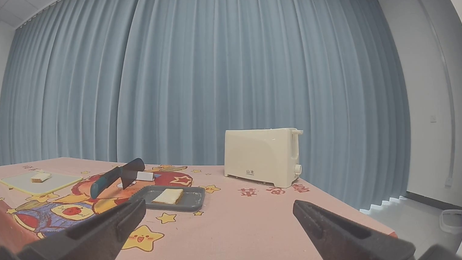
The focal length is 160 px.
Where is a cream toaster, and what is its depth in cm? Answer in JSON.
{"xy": [266, 156], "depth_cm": 42.4}
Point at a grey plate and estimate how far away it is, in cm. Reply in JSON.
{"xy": [146, 194], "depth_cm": 34.1}
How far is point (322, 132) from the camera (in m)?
1.214
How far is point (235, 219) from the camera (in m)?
0.252
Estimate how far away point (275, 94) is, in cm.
122.9
